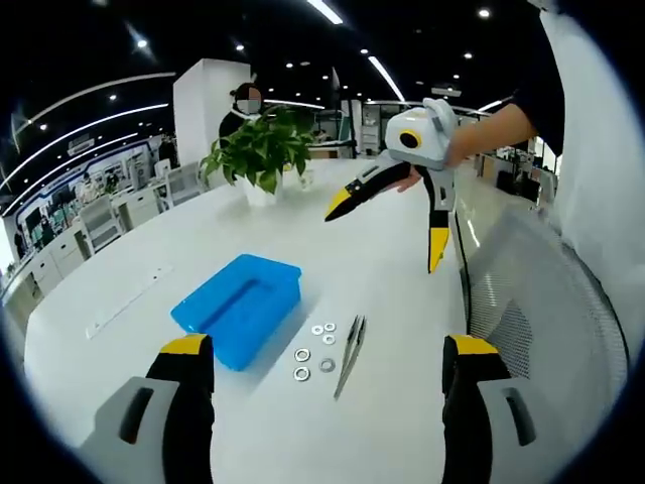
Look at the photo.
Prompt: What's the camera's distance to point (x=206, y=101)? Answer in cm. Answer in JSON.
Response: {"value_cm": 226.4}

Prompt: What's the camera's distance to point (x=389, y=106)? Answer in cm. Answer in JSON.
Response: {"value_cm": 462.4}

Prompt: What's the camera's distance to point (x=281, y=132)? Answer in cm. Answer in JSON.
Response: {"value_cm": 57.8}

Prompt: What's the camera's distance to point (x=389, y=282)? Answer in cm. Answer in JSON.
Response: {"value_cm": 33.8}

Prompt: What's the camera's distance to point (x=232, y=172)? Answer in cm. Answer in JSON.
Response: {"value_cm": 65.2}

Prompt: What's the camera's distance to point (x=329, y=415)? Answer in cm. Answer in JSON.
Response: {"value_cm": 15.9}

